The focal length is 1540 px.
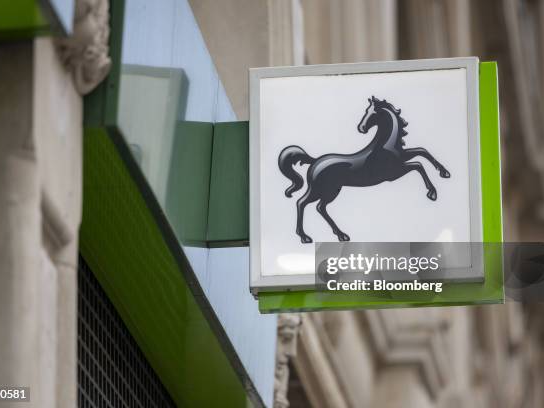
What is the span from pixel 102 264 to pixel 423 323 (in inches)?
547

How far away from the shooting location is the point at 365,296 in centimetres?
714

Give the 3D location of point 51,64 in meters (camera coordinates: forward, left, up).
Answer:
(5.85, 0.84, 0.53)

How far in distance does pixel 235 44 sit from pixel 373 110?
389cm

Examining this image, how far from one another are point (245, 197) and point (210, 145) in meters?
0.40

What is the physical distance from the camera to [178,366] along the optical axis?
30.5 feet

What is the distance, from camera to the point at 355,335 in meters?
18.5

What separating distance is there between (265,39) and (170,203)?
4.27 meters

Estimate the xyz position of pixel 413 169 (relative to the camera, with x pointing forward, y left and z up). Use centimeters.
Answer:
(739, -68, 16)

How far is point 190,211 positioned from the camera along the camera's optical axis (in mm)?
7716

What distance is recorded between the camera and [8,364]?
526 cm

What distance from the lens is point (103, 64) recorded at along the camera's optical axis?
619 cm

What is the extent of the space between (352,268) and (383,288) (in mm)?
173

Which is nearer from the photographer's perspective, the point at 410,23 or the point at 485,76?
the point at 485,76

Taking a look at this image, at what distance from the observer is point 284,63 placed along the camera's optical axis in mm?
12157

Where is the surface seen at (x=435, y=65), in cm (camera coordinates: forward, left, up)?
(756, -80, 68)

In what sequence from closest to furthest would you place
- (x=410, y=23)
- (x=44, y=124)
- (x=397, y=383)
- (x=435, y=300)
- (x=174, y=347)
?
(x=44, y=124), (x=435, y=300), (x=174, y=347), (x=397, y=383), (x=410, y=23)

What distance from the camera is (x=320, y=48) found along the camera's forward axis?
1708 cm

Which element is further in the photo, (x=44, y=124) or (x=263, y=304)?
(x=263, y=304)

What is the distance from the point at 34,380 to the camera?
5295mm

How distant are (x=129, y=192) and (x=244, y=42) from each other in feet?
14.9

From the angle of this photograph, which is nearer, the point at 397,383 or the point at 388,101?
the point at 388,101

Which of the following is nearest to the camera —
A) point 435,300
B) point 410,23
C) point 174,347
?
point 435,300
